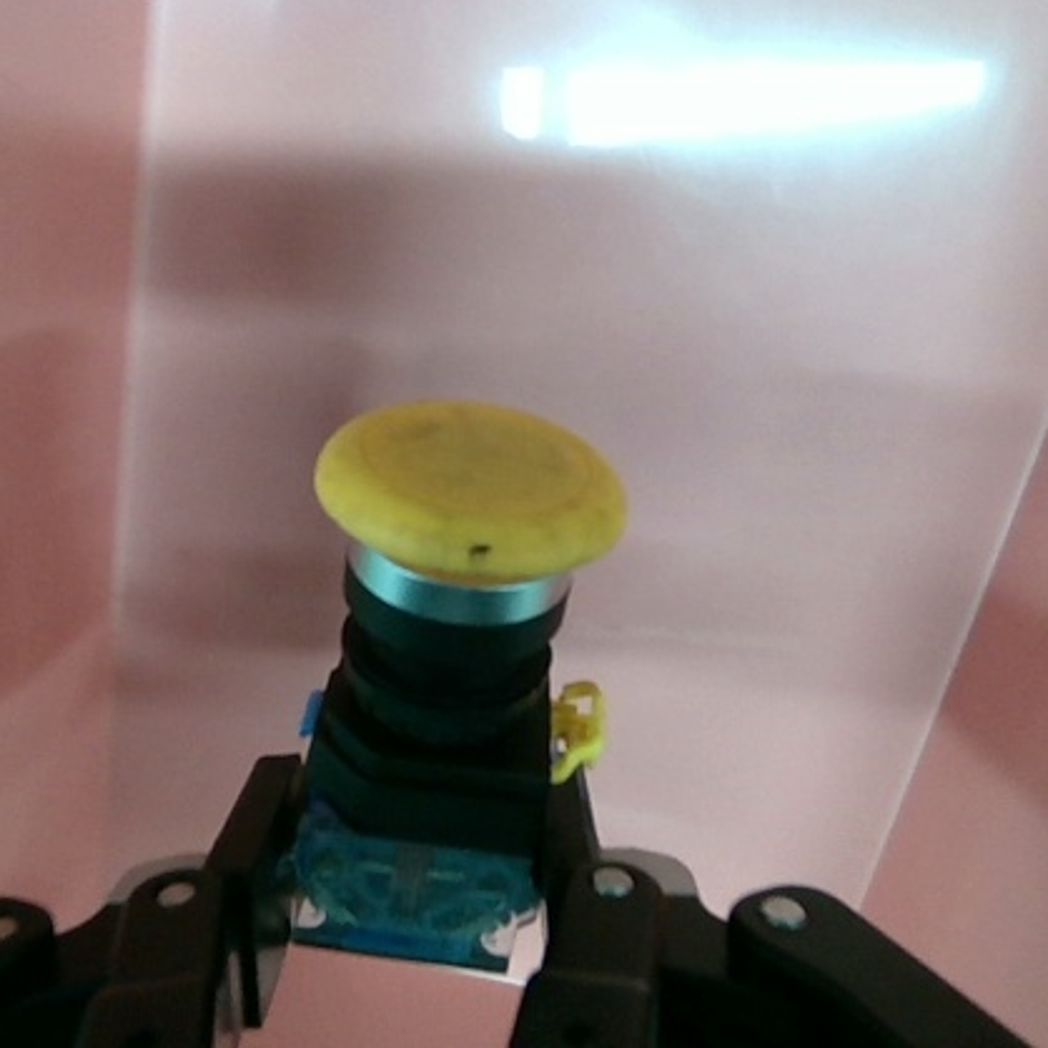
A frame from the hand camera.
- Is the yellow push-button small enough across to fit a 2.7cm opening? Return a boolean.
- false
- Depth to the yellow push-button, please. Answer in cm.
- about 11.8cm
